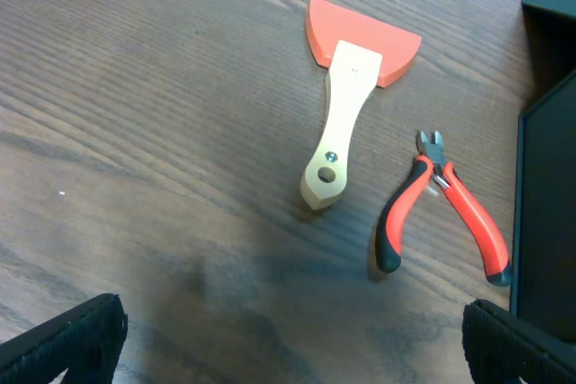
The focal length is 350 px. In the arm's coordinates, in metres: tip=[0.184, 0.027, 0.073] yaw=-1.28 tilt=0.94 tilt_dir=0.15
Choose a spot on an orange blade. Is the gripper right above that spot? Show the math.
Orange blade: pixel (337, 25)
Going straight down, the gripper lands at: (261, 342)
Gap right in the image: about 0.044 m
Gap up in the image: about 0.223 m
Image right, in the arm's axes = (cos(yaw), sin(yaw)) = (cos(-1.28), sin(-1.28)) = (0.287, -0.958)
Image up, in the arm's axes = (-sin(yaw), cos(yaw)) = (0.958, 0.287)
Move = gap right * image right + gap up * image up = 0.044 * (0.287, -0.958) + 0.223 * (0.958, 0.287) = (0.226, 0.022) m
Goal = tip + move = (0.184, 0.027) + (0.226, 0.022) = (0.410, 0.049) m
Distance to move = sqrt(0.226^2 + 0.022^2) = 0.227 m
Lined up (within 0.02 m)? 0.227 >= 0.02, so no
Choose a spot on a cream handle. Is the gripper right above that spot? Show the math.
Cream handle: pixel (356, 62)
Going straight down, the gripper lands at: (261, 342)
Gap right in the image: about 0.054 m
Gap up in the image: about 0.179 m
Image right, in the arm's axes = (cos(yaw), sin(yaw)) = (cos(-1.28), sin(-1.28)) = (0.287, -0.958)
Image up, in the arm's axes = (-sin(yaw), cos(yaw)) = (0.958, 0.287)
Move = gap right * image right + gap up * image up = 0.054 * (0.287, -0.958) + 0.179 * (0.958, 0.287) = (0.187, 0.000) m
Goal = tip + move = (0.184, 0.027) + (0.187, 0.000) = (0.371, 0.027) m
Distance to move = sqrt(0.187^2 + 0.000^2) = 0.187 m
Lined up (within 0.02 m)? 0.187 >= 0.02, so no
